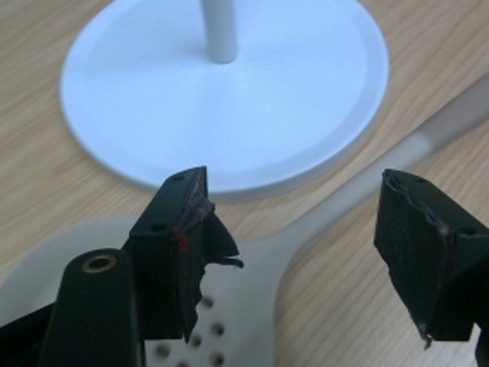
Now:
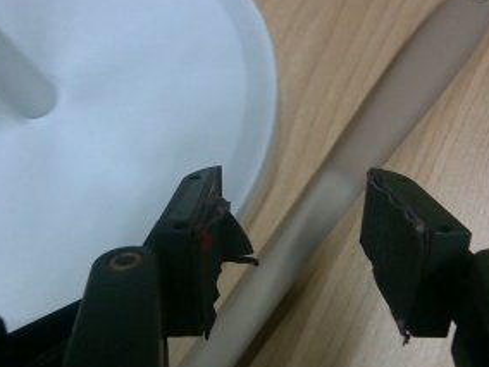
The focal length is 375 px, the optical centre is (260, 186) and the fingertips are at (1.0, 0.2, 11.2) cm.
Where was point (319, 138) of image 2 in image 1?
[407, 121]
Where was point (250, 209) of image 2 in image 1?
[349, 153]
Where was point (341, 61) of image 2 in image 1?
[432, 81]
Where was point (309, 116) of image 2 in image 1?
[402, 107]
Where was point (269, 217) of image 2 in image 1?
[364, 159]
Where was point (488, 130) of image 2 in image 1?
out of view
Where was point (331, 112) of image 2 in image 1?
[418, 109]
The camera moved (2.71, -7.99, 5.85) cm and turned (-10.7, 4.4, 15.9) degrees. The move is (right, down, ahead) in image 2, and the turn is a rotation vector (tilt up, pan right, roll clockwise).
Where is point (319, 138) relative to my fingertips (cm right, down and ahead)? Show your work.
In image 1: (407, 121)
Lens distortion: small
With the camera's turn undone = (407, 121) rotated by (10.7, -4.4, -15.9) degrees = (349, 13)
Parallax in y = 13 - 138 = -125 px
Pixels from centre = 13 - 186 = -173 px
Depth = (focal length · move down - pixels from centre · move ahead) / parallax = (375 · (-7.99) - (-173) · 5.85) / (-125) = (-2996.25 - (-1012.05)) / (-125) = -1984.2 / (-125) = 15.9 cm
Right of the camera = (x - centre x) · depth / focal length = (319 - 260) · 15.9 / 375 = 2.5 cm
Down from the camera = (y - centre y) · depth / focal length = (138 - 186) · 15.9 / 375 = -2.0 cm
From the fingertips = (right, down, depth) - fingertips = (2.5, -2.0, 15.9) - (1.0, 0.2, 11.2) = (1.5, -2.2, 4.7) cm
Would the fingertips close on that exact spot? no
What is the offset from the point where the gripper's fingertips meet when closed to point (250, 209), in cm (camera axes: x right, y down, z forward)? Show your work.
In image 1: (349, 153)
Lens distortion: small
With the camera's turn undone = (349, 153) rotated by (10.7, -4.4, -15.9) degrees = (300, 62)
Parallax in y = 62 - 209 = -147 px
Pixels from centre = 62 - 186 = -124 px
Depth = (focal length · move down - pixels from centre · move ahead) / parallax = (375 · (-7.99) - (-124) · 5.85) / (-147) = (-2996.25 - (-725.4)) / (-147) = -2270.85 / (-147) = 15.4 cm
Right of the camera = (x - centre x) · depth / focal length = (250 - 260) · 15.4 / 375 = -0.4 cm
Down from the camera = (y - centre y) · depth / focal length = (209 - 186) · 15.4 / 375 = 0.9 cm
From the fingertips = (right, down, depth) - fingertips = (-0.4, 0.9, 15.4) - (1.0, 0.2, 11.2) = (-1.4, 0.7, 4.2) cm
Would the fingertips close on that exact spot? no
